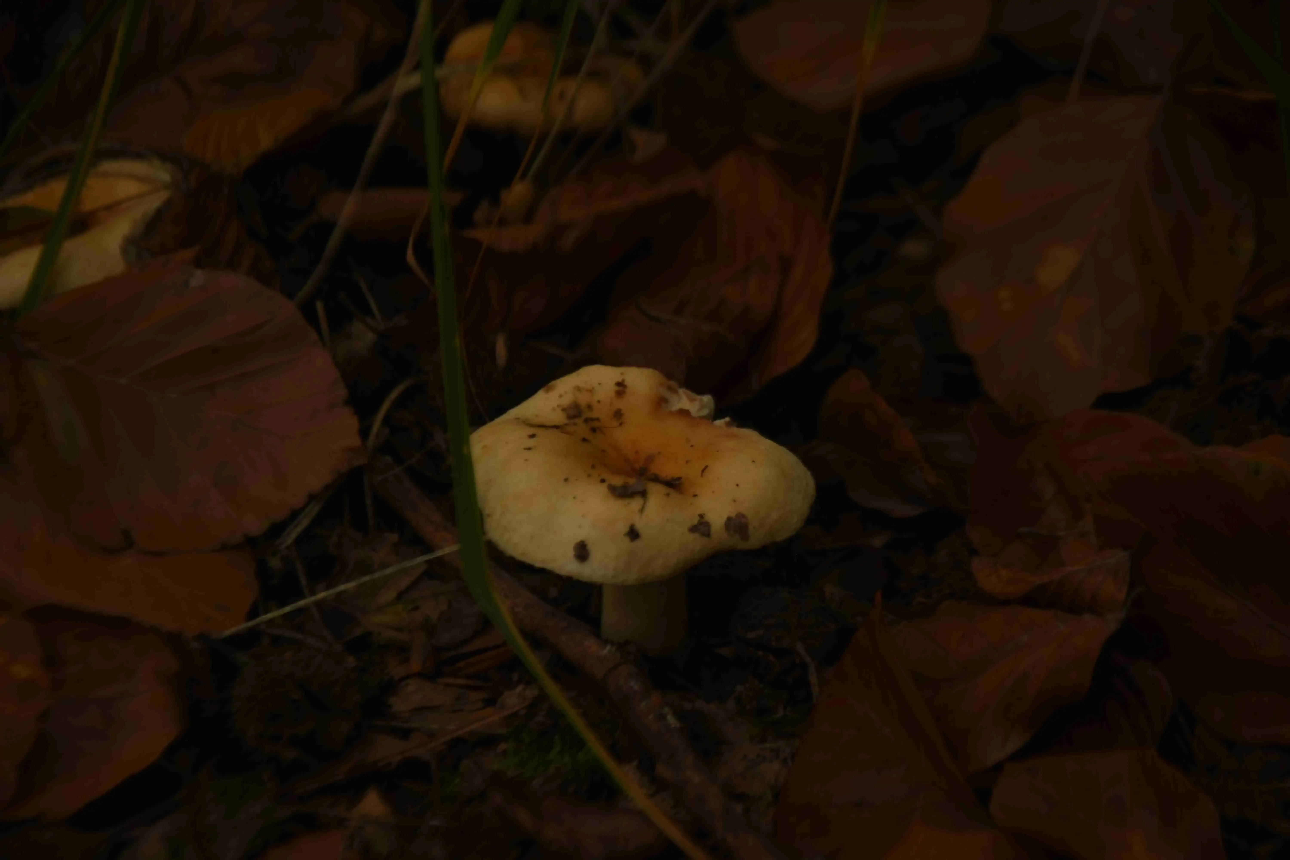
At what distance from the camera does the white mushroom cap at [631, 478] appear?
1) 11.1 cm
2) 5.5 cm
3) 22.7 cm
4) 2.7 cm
3
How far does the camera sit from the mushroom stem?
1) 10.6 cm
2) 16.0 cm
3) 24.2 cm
3
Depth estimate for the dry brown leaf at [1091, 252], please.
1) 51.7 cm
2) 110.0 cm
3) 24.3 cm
3
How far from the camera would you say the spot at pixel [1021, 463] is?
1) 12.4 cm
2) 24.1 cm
2
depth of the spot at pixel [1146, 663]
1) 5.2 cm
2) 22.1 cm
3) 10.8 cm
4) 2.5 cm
2
